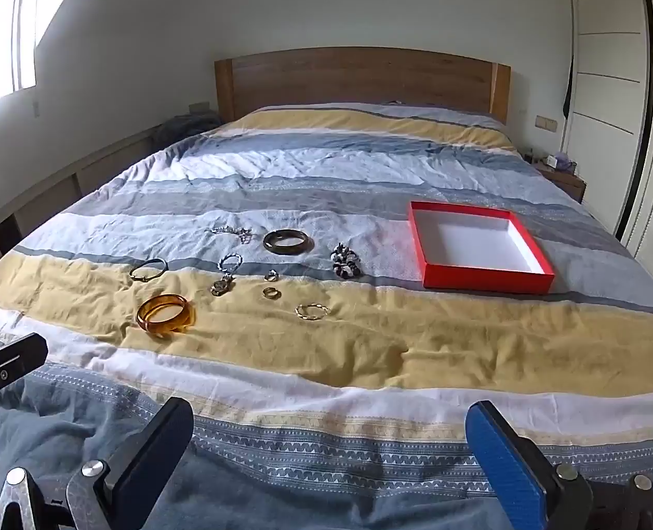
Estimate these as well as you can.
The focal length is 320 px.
[request] Can you tell how far point (561, 148) is from the camera?
[A] 1.689 m
[B] 1.039 m
[reply] A
[request] What's the depth of point (530, 144) in this frame?
[A] 0.933 m
[B] 1.749 m
[reply] B
[request] Please estimate how far point (561, 148) lies from point (148, 238).
[A] 2.405 m
[B] 1.285 m
[reply] A
[request] In three-dimensional space, how far apart are point (119, 290) and point (530, 144)?
[A] 2.327 m
[B] 0.874 m
[C] 1.426 m
[D] 0.536 m
[reply] A
[request] How far away from the viewer does point (148, 238) sit?
[A] 1.201 m
[B] 0.278 m
[C] 0.577 m
[D] 0.134 m
[reply] C
[request] Tell me the distance from the camera to point (105, 361).
[A] 0.116 m
[B] 0.192 m
[C] 0.317 m
[reply] C
[request] Point (130, 190) and point (271, 45): distance?
[A] 0.301 m
[B] 0.866 m
[C] 0.511 m
[D] 1.468 m
[reply] D
